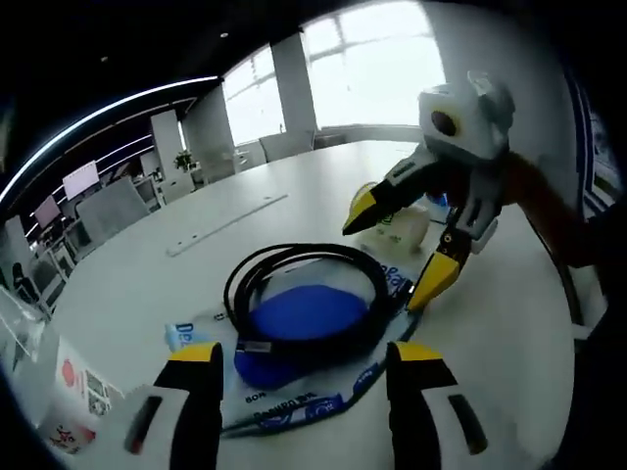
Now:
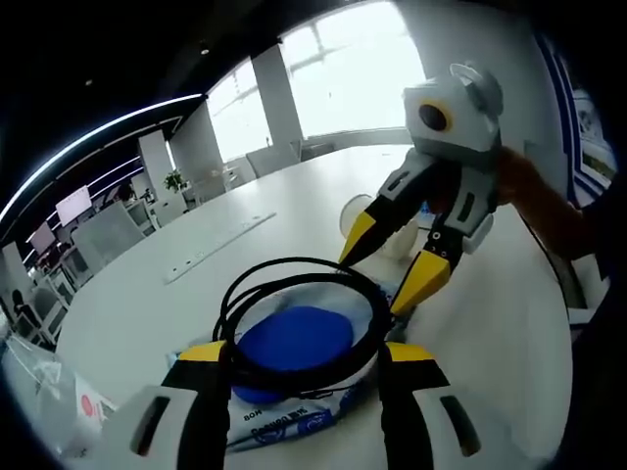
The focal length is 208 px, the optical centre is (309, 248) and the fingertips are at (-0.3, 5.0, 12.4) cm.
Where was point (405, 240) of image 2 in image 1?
[417, 230]
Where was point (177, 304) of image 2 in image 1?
[181, 277]
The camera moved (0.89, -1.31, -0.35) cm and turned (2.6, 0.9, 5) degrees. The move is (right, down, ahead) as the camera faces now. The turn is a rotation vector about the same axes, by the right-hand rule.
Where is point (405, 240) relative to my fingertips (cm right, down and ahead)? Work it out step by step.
Match in image 1: (417, 230)
Lens distortion: too large to triangulate
Depth by eye ≈ 22.7 cm
Right of the camera ≈ 11.3 cm
Down from the camera ≈ -0.9 cm
From the fingertips = (right, down, depth) - fingertips = (11.3, -0.9, 22.7) - (-0.3, 5.0, 12.4) = (11.6, -5.9, 10.3) cm
Between the fingers? no
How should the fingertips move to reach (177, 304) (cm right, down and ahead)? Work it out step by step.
Match in image 1: (181, 277)
Lens distortion: too large to triangulate
Depth by eye ≈ 26.4 cm
Right of the camera ≈ -20.2 cm
Down from the camera ≈ 8.6 cm
From the fingertips = (right, down, depth) - fingertips = (-20.2, 8.6, 26.4) - (-0.3, 5.0, 12.4) = (-19.9, 3.6, 14.0) cm
Between the fingers? no
